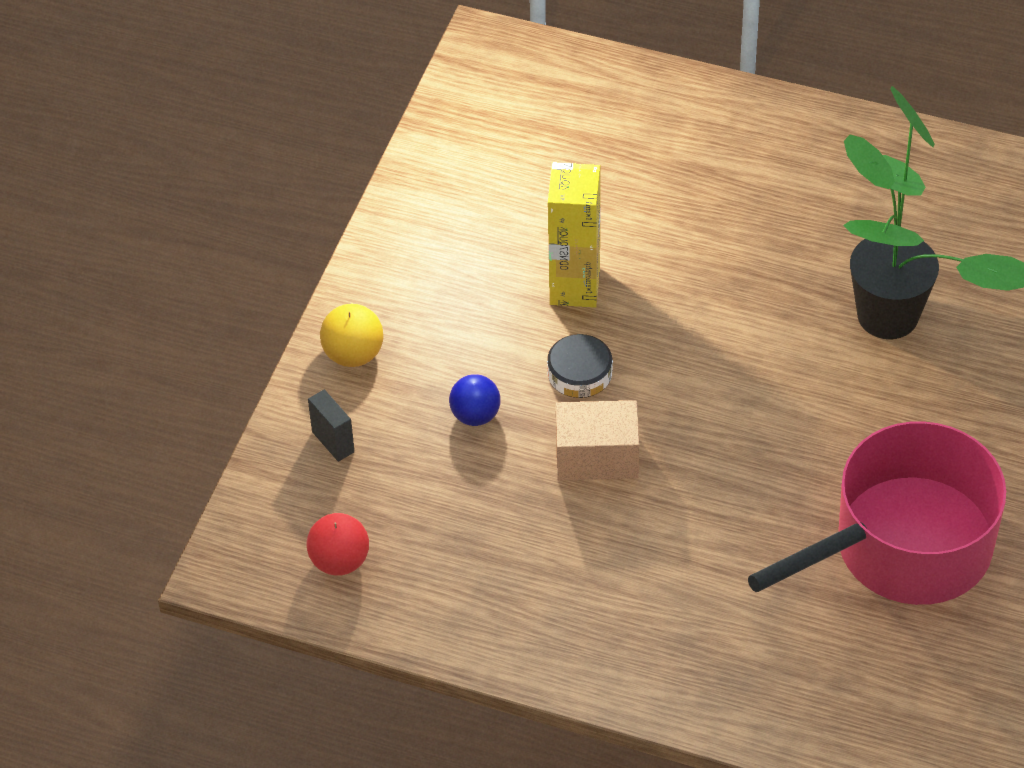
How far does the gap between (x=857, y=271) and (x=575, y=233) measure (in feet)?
1.215

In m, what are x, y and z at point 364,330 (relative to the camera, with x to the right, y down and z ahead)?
(-0.192, -0.070, 3.792)

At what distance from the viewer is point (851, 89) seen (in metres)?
5.313

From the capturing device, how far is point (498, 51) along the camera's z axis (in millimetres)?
4191

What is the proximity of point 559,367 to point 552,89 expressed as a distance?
530 millimetres

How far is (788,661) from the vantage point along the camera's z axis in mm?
3551

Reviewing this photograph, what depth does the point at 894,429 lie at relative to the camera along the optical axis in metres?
3.627

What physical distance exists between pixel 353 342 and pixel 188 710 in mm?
982

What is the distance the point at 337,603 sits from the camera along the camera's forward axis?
11.867ft

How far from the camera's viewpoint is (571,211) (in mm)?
3746

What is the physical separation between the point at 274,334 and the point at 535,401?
50.07 inches

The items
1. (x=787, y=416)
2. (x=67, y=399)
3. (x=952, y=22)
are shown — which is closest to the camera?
(x=787, y=416)

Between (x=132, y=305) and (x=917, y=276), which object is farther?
(x=132, y=305)

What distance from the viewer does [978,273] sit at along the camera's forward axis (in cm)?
370.1

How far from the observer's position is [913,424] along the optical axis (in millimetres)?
3626

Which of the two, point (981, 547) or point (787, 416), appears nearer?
point (981, 547)

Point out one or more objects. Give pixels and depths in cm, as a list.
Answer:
- box (597,440): 367.1 cm
- ball (474,400): 373.1 cm

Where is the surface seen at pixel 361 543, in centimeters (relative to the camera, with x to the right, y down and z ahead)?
(-18.6, 19.7, 360.4)
